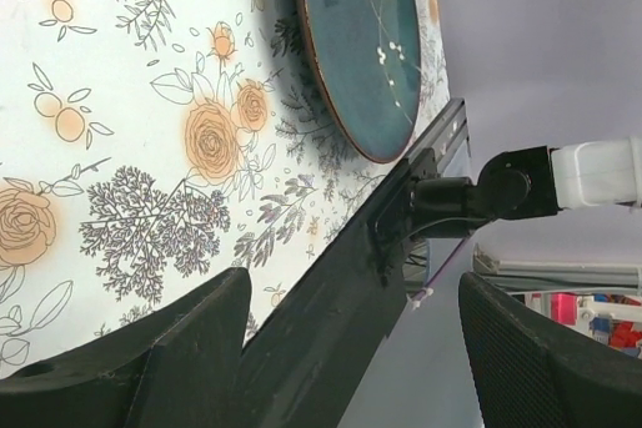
Input: If the robot picked up the dark teal plate located at [357, 10], which horizontal direction would it need to carry it to reach the flowered table cover located at [155, 145]?
Output: Left.
Input: To bring the flowered table cover located at [155, 145] over to the dark teal plate located at [357, 10], does the robot need to move it down or up in the image?
Output: Up.
Input: Using the dark teal plate located at [357, 10] as the baseline, is the flowered table cover located at [155, 145] farther from the camera or closer to it?
Output: Closer.
